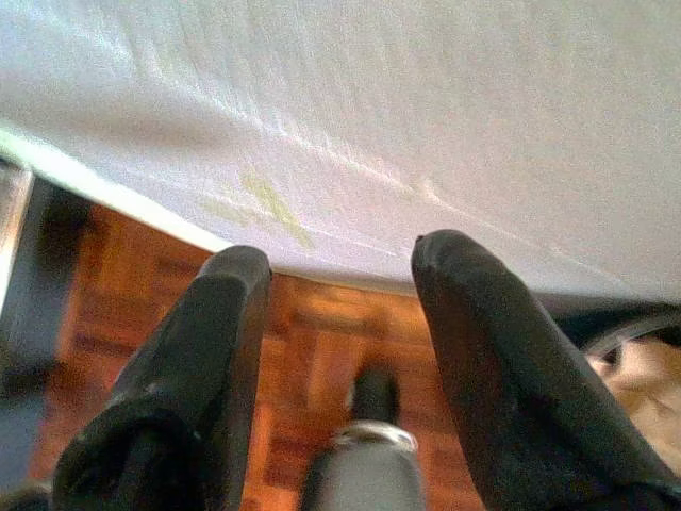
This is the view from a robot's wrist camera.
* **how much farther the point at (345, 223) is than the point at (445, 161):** 0.101 metres
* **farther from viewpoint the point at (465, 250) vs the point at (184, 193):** The point at (184, 193)
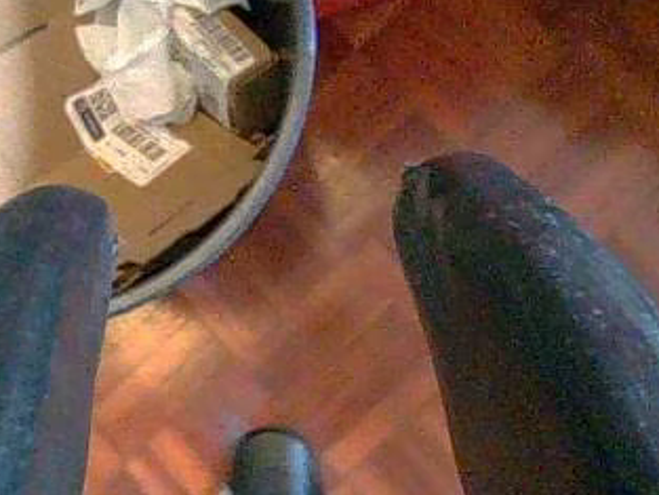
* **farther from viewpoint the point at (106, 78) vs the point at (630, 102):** The point at (630, 102)
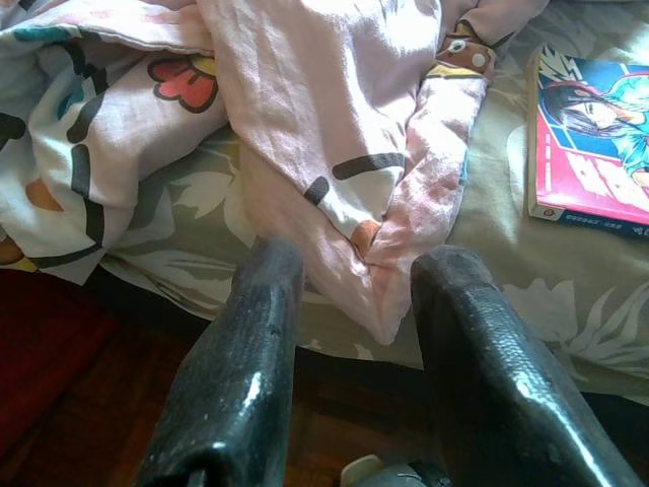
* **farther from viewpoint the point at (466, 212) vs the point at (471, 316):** The point at (466, 212)
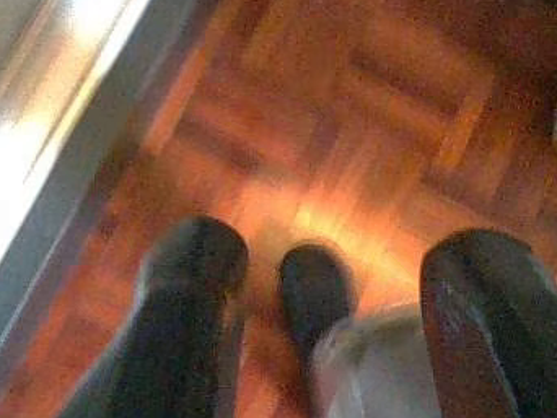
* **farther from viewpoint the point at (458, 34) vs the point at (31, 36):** The point at (458, 34)
